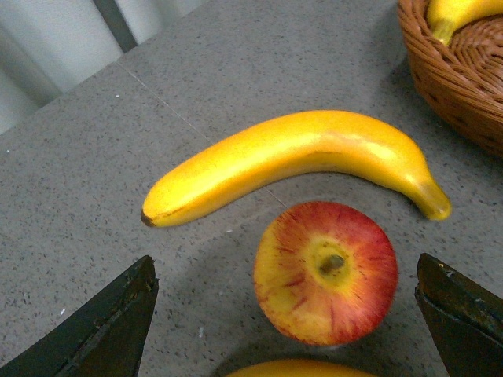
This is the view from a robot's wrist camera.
First claim: the apple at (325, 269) is closer to the camera than the banana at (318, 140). Second claim: the banana is closer to the camera than the apple. Which should be accepted, the second claim or the first claim?
Answer: the first claim
By the rule that equal-sized things look smaller with distance, which of two equal-sized objects at these positions would seem largest, the banana or the apple?
Answer: the apple
If a printer prints this photo starting from its bottom edge, which of the banana or the apple gets printed first?
Answer: the apple
